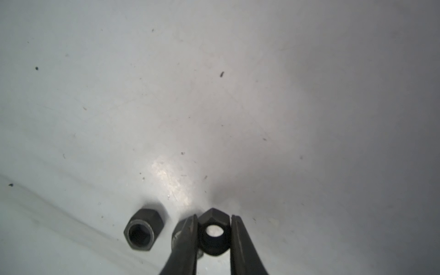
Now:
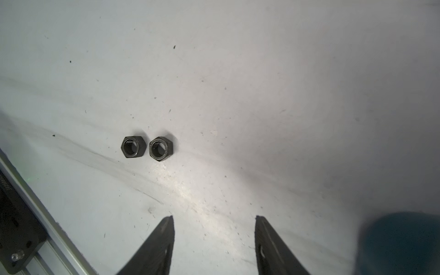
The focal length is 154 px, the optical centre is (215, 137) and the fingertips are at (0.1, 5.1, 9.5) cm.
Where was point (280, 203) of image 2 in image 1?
out of view
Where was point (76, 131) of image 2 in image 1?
[48, 184]
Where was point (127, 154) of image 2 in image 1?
[135, 246]
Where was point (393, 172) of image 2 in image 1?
out of view
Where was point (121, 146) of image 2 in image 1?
[124, 230]
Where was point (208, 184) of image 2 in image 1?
out of view
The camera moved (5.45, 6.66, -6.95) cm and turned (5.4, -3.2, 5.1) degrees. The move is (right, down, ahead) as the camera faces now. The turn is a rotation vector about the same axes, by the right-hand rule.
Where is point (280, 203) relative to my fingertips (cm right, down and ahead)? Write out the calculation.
Match in image 1: out of view, so can't triangulate
Depth by eye ≈ 16.0 cm
Right of the camera ≈ 6.8 cm
Down from the camera ≈ 6.4 cm
From the fingertips = (right, down, depth) - fingertips = (6.8, 6.4, 16.0) - (0.1, 5.1, 9.5) = (6.7, 1.3, 6.5) cm
Would the fingertips close on that exact spot? no
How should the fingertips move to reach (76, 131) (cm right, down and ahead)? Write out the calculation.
Match in image 1: (48, 184)
Lens distortion: small
With the camera's turn undone = (48, 184) rotated by (-5.4, 3.2, -5.1) degrees = (65, 211)
Shift in y = 211 - 131 = 80 px
Pixels from centre = 211 - 137 = 74 px
Depth = (focal length · move down - pixels from centre · move ahead) / shift = (154 · 6.66 - 74 · (-6.95)) / 80 = (1025.64 - (-514.3)) / 80 = 1539.94 / 80 = 19.2 cm
Right of the camera = (x - centre x) · depth / focal length = (76 - 215) · 19.2 / 154 = -17.3 cm
Down from the camera = (y - centre y) · depth / focal length = (131 - 137) · 19.2 / 154 = -0.7 cm
From the fingertips = (right, down, depth) - fingertips = (-17.3, -0.7, 19.2) - (0.1, 5.1, 9.5) = (-17.4, -5.8, 9.7) cm
Would the fingertips close on that exact spot? no
